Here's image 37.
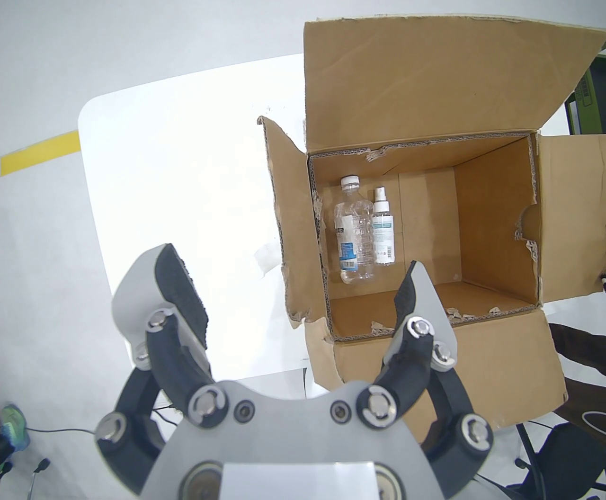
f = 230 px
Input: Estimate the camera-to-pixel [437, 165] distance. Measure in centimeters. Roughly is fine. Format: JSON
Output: {"estimate_cm": 39}
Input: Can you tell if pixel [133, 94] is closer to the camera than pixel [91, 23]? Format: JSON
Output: {"estimate": true}
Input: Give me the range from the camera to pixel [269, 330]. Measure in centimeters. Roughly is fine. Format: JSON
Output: {"estimate_cm": 44}
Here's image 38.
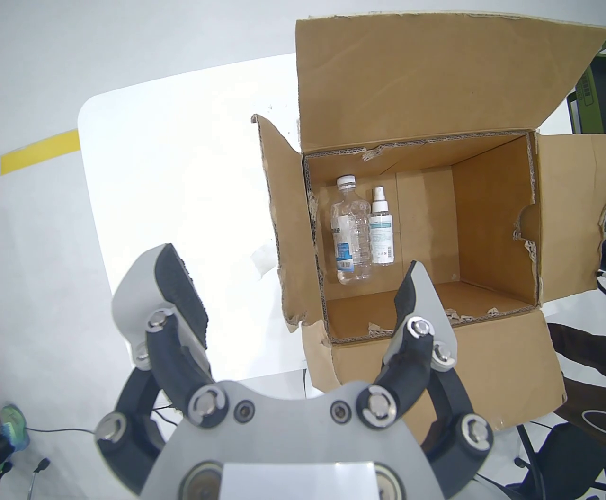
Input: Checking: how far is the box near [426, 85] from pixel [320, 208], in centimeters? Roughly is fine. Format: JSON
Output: {"estimate_cm": 25}
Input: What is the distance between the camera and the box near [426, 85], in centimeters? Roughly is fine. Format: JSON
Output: {"estimate_cm": 20}
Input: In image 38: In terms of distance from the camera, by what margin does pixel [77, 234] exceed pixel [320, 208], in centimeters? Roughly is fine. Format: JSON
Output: {"estimate_cm": 59}
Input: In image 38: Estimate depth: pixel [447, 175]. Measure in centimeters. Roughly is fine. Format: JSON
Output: {"estimate_cm": 42}
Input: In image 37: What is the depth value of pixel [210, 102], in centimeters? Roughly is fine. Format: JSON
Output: {"estimate_cm": 41}
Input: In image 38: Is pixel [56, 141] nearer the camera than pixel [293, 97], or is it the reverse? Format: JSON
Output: {"estimate": "pixel [293, 97]"}
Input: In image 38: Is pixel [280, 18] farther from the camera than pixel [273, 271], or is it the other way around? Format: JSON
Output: {"estimate": "pixel [280, 18]"}
